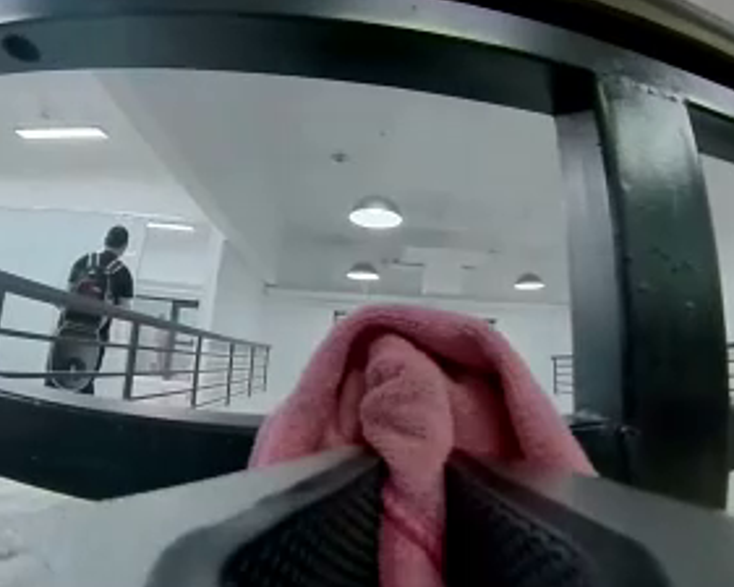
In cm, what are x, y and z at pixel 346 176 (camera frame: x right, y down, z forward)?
(-23.3, -122.8, 400.9)

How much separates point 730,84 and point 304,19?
0.747 ft

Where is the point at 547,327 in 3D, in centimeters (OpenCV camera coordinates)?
(351.3, 71.7, 721.6)

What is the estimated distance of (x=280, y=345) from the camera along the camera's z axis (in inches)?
276.11

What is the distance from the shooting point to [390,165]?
149.02 inches

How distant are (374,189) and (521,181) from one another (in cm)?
160.1

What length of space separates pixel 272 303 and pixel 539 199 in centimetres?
486.7

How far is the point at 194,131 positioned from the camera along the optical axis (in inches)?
101.23

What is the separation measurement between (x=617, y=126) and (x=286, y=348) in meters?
7.136

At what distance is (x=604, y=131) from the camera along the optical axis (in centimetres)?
14.4

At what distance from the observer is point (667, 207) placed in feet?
0.465

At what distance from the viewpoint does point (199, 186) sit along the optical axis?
10.031 ft

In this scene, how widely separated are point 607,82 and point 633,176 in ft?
0.156

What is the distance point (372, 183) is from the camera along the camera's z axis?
4.150 m

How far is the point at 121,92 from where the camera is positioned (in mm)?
1850

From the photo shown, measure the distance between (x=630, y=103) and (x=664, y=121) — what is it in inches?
0.83

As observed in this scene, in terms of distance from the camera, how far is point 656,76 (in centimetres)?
14.5

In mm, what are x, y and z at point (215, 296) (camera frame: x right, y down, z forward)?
(-1707, 44, 4371)
